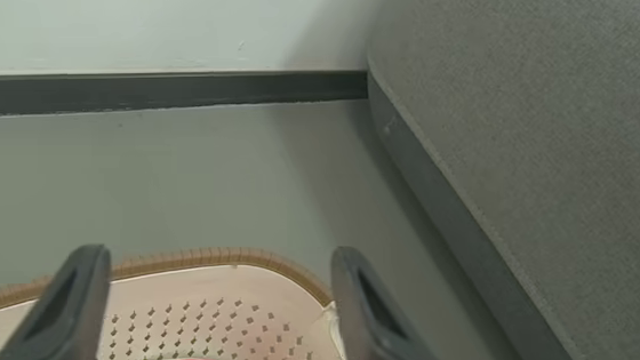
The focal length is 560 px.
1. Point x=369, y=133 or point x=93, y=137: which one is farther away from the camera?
Point x=369, y=133.
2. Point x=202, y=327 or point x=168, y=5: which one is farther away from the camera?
Point x=168, y=5.
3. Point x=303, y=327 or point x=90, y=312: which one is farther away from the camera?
Point x=303, y=327.
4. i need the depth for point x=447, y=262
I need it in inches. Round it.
25 in.
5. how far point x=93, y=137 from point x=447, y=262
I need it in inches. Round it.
16 in.
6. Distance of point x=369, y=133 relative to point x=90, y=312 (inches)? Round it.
26 in.
